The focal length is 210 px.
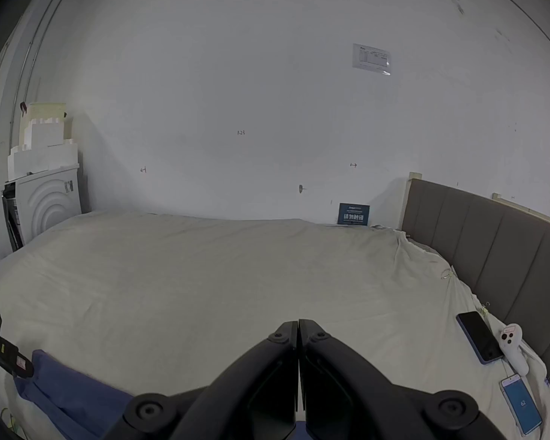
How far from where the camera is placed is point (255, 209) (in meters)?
1.186

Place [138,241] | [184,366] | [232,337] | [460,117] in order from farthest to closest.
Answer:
1. [460,117]
2. [138,241]
3. [232,337]
4. [184,366]

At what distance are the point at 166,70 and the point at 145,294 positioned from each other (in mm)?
1254

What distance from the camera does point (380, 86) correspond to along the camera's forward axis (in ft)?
3.039

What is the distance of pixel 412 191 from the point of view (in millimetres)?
935

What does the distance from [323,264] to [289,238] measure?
0.241 metres

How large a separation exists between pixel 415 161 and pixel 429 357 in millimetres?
1079

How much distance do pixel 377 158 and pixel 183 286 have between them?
3.552 feet

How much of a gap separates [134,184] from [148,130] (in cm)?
35.5

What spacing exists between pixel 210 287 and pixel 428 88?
4.824 feet

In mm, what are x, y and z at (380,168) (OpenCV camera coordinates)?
(573, -292, 1057)

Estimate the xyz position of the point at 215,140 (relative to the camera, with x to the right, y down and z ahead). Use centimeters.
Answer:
(-33.2, -43.1, 110.3)

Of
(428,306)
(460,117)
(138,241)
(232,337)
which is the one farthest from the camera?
(460,117)

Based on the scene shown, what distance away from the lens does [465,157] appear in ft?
3.137

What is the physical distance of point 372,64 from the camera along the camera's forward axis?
0.890m

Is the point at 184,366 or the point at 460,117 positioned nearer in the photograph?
the point at 184,366

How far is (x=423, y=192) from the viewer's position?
2.718 ft

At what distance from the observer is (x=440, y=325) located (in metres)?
0.358

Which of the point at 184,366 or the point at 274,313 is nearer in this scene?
the point at 184,366

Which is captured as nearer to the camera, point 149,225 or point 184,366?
point 184,366

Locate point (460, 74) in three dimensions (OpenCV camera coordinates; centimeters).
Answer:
(113.9, -97.6, 79.5)

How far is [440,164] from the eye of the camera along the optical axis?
99.7 cm

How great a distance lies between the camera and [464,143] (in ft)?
3.051
